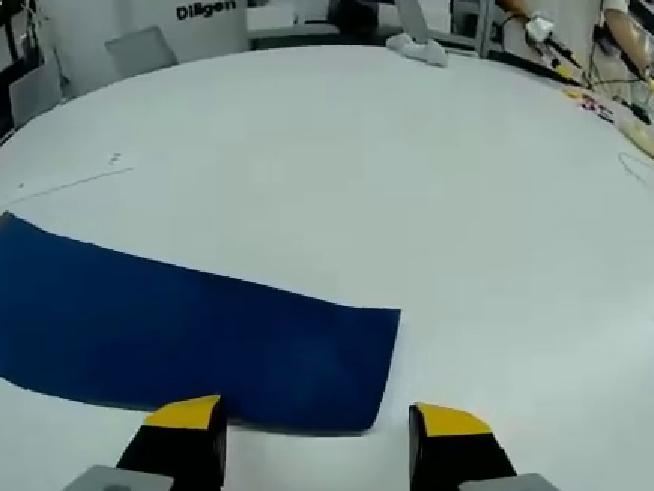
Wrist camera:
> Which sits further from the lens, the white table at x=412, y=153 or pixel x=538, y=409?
white table at x=412, y=153
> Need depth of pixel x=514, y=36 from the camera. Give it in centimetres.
69.0
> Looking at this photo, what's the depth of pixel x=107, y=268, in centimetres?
18.2
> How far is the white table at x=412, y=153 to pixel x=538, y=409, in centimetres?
23.6
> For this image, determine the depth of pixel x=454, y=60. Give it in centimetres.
67.2
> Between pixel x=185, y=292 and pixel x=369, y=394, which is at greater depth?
pixel x=185, y=292
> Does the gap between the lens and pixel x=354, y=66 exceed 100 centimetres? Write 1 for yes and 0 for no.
0
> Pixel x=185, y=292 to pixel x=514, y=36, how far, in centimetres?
108.2
